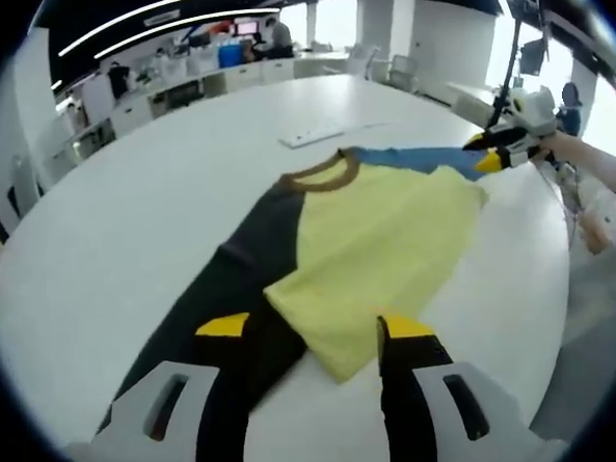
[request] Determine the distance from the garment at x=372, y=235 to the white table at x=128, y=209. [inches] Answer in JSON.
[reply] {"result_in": 15.3}
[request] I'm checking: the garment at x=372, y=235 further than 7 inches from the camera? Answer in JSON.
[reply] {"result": true}
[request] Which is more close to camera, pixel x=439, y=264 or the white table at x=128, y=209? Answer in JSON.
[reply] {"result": "pixel x=439, y=264"}
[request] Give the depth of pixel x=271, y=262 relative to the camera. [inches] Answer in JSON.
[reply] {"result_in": 8.9}
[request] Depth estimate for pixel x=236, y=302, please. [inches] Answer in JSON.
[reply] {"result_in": 7.7}
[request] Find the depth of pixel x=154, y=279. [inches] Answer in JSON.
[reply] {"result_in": 8.1}
